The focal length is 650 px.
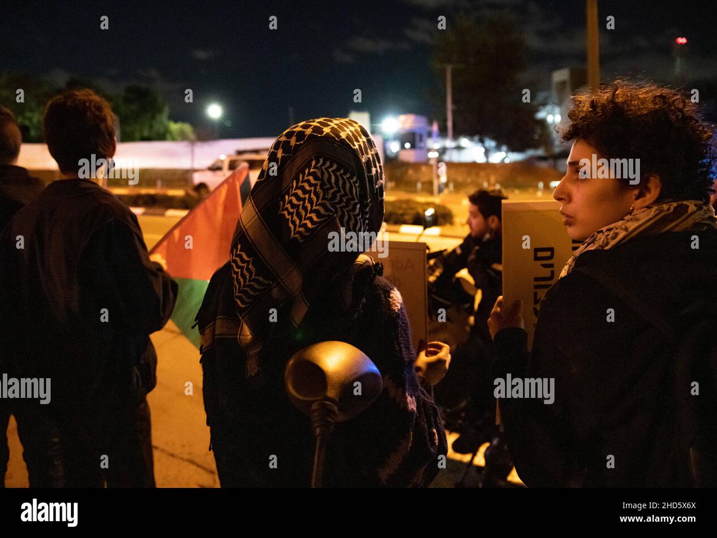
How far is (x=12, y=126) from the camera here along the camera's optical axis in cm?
304

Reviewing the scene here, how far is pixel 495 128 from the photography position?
154ft

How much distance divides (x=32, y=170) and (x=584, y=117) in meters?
28.6

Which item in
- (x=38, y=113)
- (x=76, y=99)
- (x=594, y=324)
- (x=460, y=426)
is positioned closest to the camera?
(x=594, y=324)

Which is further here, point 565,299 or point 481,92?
point 481,92

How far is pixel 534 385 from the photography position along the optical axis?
155 centimetres

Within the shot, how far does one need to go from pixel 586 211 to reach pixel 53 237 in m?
1.84

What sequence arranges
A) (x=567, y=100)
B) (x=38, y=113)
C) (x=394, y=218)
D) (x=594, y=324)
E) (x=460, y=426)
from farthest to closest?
(x=38, y=113), (x=394, y=218), (x=460, y=426), (x=567, y=100), (x=594, y=324)

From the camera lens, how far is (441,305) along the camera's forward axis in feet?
12.8

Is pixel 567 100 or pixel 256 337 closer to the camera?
pixel 256 337

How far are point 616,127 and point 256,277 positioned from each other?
955mm

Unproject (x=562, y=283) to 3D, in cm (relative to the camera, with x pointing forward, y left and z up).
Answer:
(151, -47, -3)

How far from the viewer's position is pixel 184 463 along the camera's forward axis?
13.6 ft

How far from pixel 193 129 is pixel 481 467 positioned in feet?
146

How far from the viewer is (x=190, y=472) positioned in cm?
403

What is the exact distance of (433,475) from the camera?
70.7 inches

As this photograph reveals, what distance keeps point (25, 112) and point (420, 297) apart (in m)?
46.8

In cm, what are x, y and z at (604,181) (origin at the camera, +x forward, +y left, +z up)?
(163, -61, 22)

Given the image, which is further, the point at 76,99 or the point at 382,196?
the point at 76,99

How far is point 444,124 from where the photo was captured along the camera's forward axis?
156ft

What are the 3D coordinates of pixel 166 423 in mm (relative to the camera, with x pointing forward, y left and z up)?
(4753, 1400, -1127)

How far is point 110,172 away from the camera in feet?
8.75

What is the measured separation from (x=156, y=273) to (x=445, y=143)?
1948 inches
